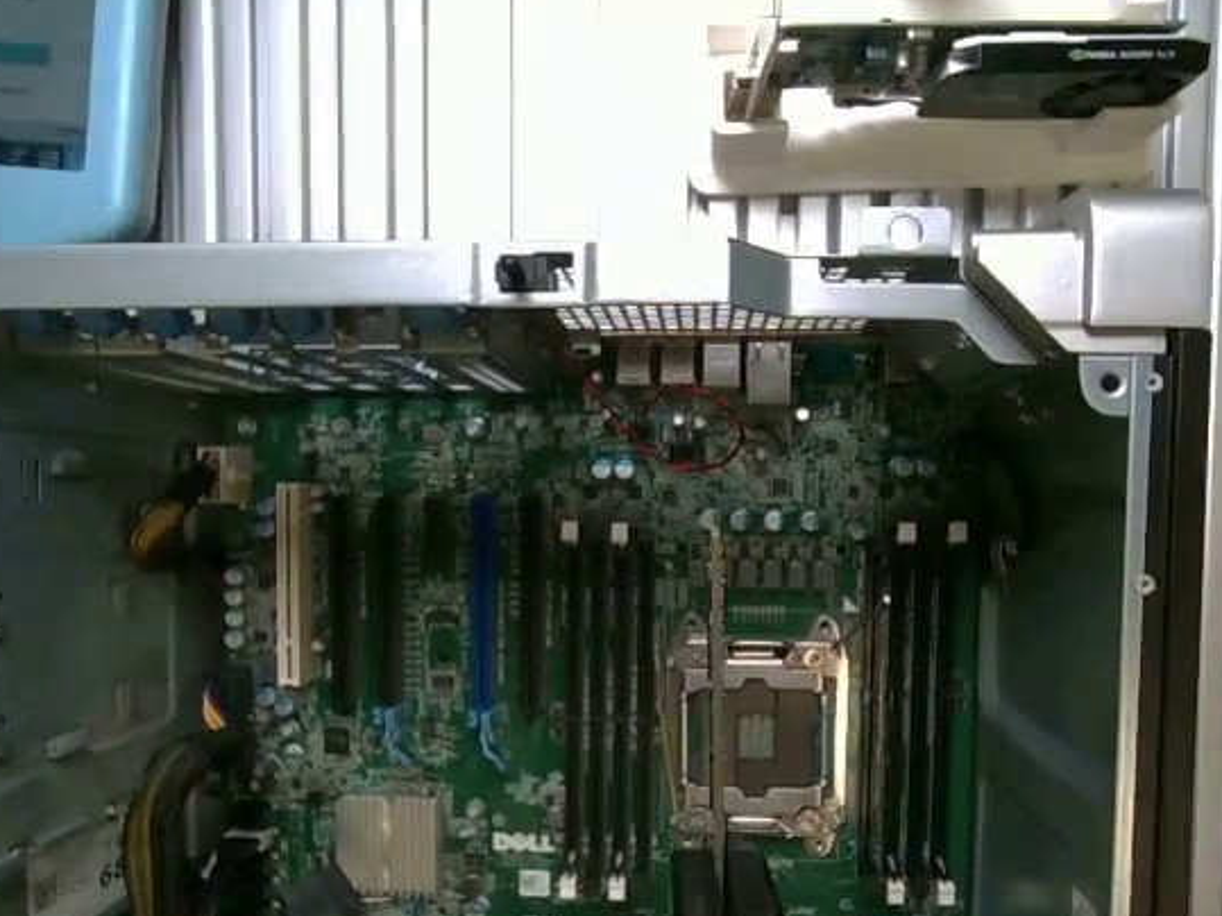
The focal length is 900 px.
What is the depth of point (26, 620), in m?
0.28
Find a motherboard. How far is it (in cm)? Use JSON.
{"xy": [511, 606], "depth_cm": 38.5}
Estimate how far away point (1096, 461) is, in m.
0.25
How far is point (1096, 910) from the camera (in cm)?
25.9
